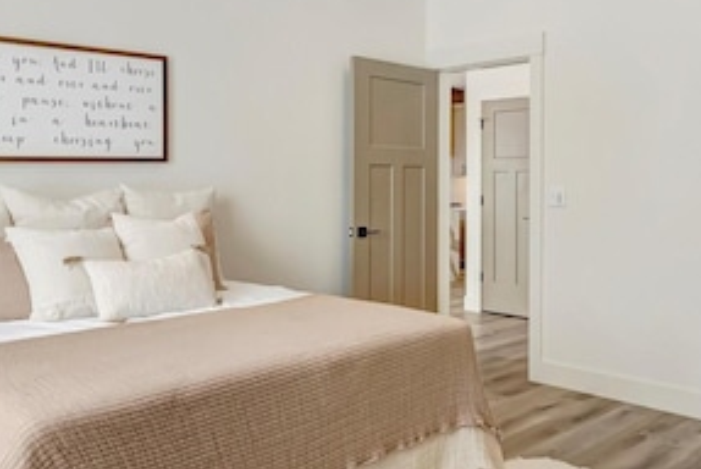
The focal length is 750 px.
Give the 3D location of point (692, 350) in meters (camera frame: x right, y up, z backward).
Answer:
(1.73, -0.58, -3.69)

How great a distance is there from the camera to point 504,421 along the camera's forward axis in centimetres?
371

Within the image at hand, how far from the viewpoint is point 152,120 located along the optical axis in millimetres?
3646

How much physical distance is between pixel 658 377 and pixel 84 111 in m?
3.11

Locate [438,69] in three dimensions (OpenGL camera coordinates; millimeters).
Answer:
(592, 1101, -4826)

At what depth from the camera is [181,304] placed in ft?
9.49

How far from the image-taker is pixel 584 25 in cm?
400

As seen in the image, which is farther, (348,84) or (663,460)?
(348,84)

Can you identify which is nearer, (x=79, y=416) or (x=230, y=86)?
(x=79, y=416)

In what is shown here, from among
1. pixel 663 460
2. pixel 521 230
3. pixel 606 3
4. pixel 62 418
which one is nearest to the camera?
pixel 62 418

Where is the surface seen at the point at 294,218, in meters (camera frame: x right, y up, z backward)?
(-0.31, 0.10, -4.28)

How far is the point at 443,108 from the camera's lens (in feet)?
16.2

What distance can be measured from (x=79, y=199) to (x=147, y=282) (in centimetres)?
72

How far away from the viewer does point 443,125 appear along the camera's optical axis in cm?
494

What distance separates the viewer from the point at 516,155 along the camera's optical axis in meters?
6.23

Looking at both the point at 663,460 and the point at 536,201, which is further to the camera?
the point at 536,201

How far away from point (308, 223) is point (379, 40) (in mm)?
1258

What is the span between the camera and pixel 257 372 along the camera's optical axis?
2.07m

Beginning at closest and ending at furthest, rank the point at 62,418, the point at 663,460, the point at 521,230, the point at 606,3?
the point at 62,418 < the point at 663,460 < the point at 606,3 < the point at 521,230

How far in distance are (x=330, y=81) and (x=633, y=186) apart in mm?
1827

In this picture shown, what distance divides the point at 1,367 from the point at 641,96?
10.4 feet

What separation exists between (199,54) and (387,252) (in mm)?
1638

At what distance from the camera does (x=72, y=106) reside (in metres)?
3.38
